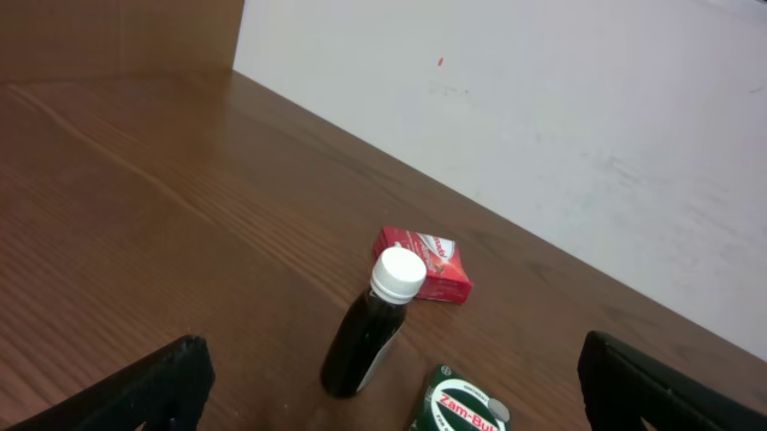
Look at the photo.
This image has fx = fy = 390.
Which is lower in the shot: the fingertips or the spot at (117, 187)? the fingertips
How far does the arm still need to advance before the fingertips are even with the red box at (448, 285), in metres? 0.238 metres
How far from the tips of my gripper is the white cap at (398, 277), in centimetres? 12.2 centimetres
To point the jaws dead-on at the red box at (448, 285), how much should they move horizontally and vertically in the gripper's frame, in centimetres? 6.0 centimetres to the right, then 15.3 centimetres down
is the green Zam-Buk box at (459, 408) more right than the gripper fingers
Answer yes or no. yes
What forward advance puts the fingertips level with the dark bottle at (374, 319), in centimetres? 10.8 centimetres
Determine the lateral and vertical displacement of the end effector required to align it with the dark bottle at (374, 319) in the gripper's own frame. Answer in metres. 0.006 metres to the left, then 0.083 metres down
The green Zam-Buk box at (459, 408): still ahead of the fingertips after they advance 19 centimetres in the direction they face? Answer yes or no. no
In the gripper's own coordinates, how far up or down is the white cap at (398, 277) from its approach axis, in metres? 0.053 metres down
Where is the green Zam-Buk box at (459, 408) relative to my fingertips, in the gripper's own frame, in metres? 0.050 metres to the right, then 0.161 metres down, then 0.108 metres forward
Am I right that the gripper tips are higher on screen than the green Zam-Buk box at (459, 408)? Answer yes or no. yes
